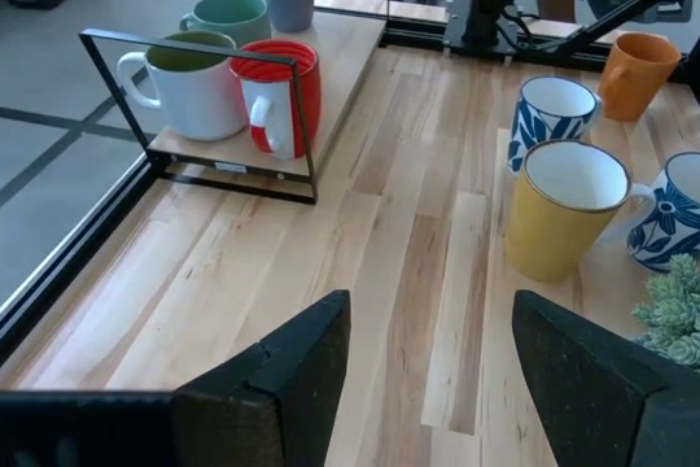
in the photo, does the red mug at (268, 90) have to go down or up to get to the yellow mug at (573, 186)? -> Down
Would a rightward motion of the gripper carry it away from the black-framed rack at (297, 173)? -> Yes
right or left: which way should the yellow mug at (573, 186) be moved, in this photo, to come into line with the gripper? -> Left
Is the claw hovering to the right of the red mug at (268, 90)? -> Yes
To get the black-framed rack at (297, 173) onto the red mug at (268, 90), is the required image direction down or up? -> Up
